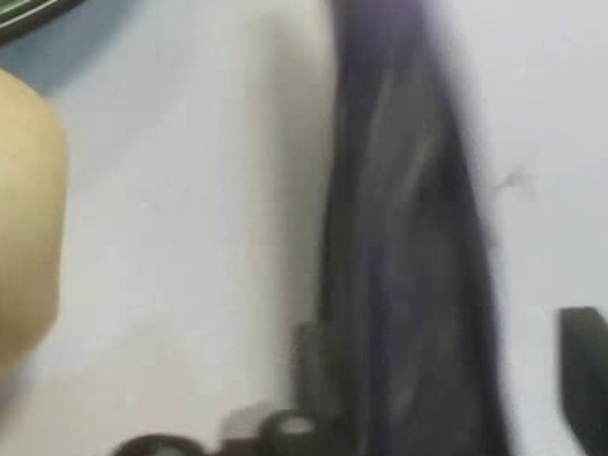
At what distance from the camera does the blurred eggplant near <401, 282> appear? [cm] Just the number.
25.7
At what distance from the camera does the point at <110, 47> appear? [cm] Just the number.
30.3
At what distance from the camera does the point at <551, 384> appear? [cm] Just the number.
27.3
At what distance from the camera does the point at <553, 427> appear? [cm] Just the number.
26.7
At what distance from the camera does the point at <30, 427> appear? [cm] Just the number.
24.2
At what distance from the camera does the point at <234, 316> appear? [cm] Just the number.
26.6
